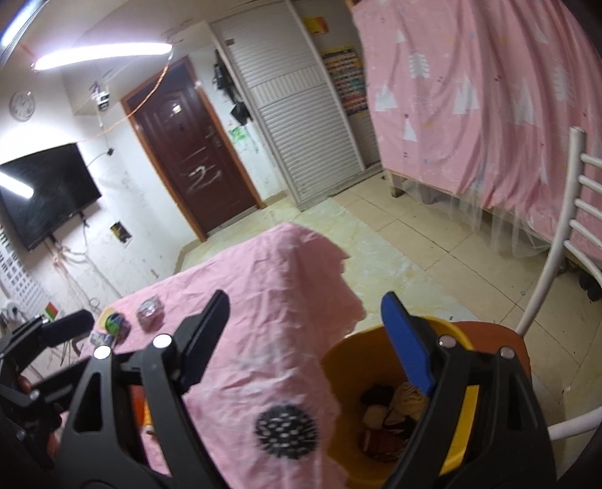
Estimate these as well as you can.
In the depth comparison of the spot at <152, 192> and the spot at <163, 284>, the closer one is the spot at <163, 284>.
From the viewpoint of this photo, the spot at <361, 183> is 2.20 metres away.
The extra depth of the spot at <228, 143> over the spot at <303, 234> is 1.87 metres.
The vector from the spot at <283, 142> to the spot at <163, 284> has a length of 1.74 metres.
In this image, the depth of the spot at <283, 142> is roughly 1.88 metres.
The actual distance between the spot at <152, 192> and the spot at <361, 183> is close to 2.31 metres.
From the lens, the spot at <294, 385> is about 0.17 metres away.
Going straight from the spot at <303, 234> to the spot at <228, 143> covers 2.28 metres.
